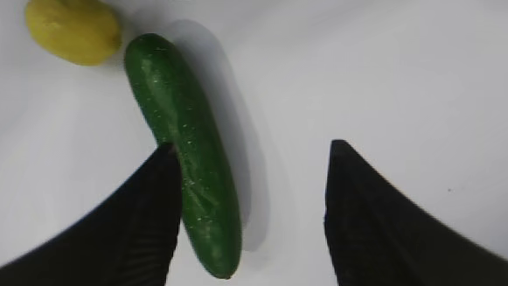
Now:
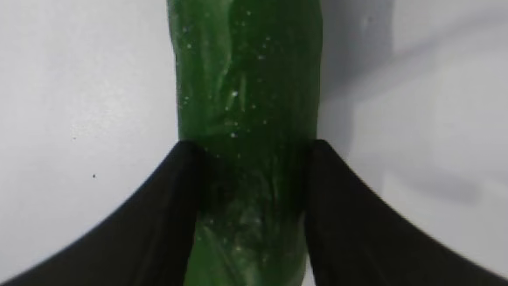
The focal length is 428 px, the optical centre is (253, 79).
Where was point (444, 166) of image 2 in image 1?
[254, 156]
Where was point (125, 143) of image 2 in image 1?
[103, 193]
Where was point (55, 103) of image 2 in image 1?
[61, 183]
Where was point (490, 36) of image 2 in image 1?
[254, 94]
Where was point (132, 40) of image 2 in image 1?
[98, 137]
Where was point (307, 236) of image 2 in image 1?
on the gripper
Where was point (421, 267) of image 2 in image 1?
on the gripper
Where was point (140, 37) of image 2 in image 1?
[102, 135]
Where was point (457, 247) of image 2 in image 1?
[271, 193]
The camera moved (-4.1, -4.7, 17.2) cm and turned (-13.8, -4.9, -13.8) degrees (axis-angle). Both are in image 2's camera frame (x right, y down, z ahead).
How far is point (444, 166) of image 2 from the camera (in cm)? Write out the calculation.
In image 1: (254, 156)
Lens distortion: small
Without the rotation = (254, 156) rotated by (13.8, 4.9, 13.8) degrees = (284, 55)
Disparity in x = 284 − 444 = -160 px
Pixels from centre = 284 − 253 = 31 px
Depth = (focal length × move right − pixels from centre × move ahead) / disparity = (428 × (-4.1) − 31 × 17.2) / (-160) = (-1754.8 − 533.2) / (-160) = -2288 / (-160) = 14.3 cm
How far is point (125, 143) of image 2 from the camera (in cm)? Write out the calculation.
In image 1: (103, 193)
Lens distortion: small
Without the rotation = (103, 193) rotated by (13.8, 4.9, 13.8) degrees = (136, 54)
Disparity in y = 54 − 143 = -89 px
Pixels from centre = 54 − 79 = -25 px
Depth = (focal length × move down − pixels from centre × move ahead) / disparity = (428 × (-4.7) − (-25) × 17.2) / (-89) = (-2011.6 − (-430)) / (-89) = -1581.6 / (-89) = 17.8 cm
